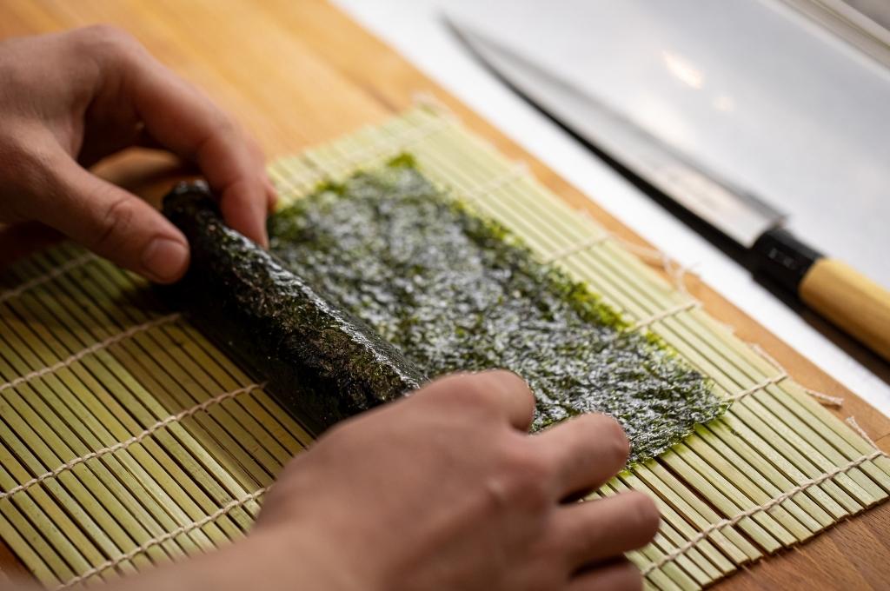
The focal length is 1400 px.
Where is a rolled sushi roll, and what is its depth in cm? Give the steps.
Pixel: (279, 322)
Opposite edges: (163, 212), (377, 404)
Apparent span = sqrt((377 - 163)^2 + (404 - 212)^2) = 288 px
True span: about 11.1 cm
Distance from the camera = focal length * true span / apparent span = 1400 * 11.1 / 288 = 54.0 cm
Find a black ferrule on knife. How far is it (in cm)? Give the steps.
Pixel: (783, 257)
Opposite edges: (755, 242), (807, 270)
Apparent span = sqrt((807 - 755)^2 + (270 - 242)^2) = 59 px
True span: about 2.6 cm
Distance from the camera = focal length * true span / apparent span = 1400 * 2.6 / 59 = 61.7 cm
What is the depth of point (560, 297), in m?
0.58
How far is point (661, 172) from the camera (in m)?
0.65
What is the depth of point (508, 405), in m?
0.46
